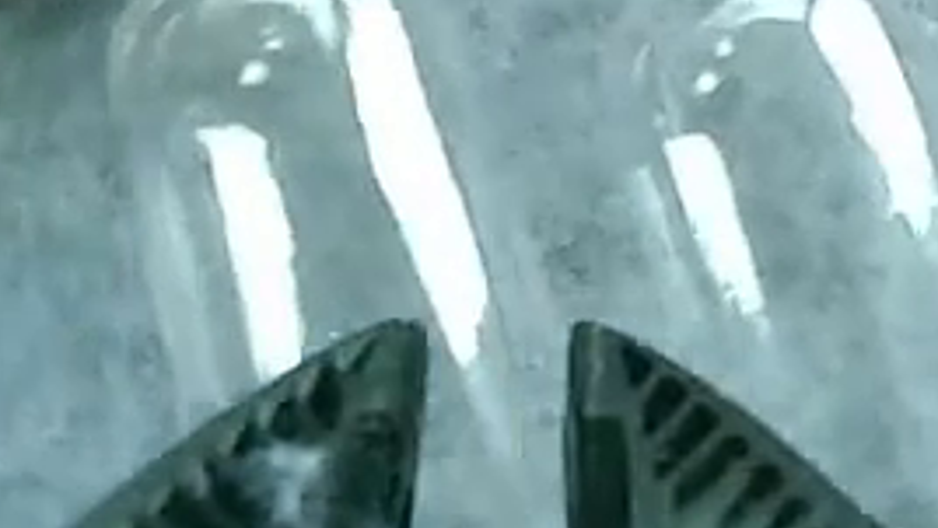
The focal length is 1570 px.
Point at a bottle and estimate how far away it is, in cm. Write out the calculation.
Pixel: (320, 190)
Endpoints: (168, 352), (512, 232)
Size in the image = sqrt((512 - 168)**2 + (352 - 232)**2) = 364 px
Real size ~ 4.5 cm
Distance from the camera = focal length * real size / size in the image = 1570 * 4.5 / 364 = 19.4 cm
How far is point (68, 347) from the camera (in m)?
0.184
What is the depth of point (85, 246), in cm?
18.9
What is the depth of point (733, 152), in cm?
21.9
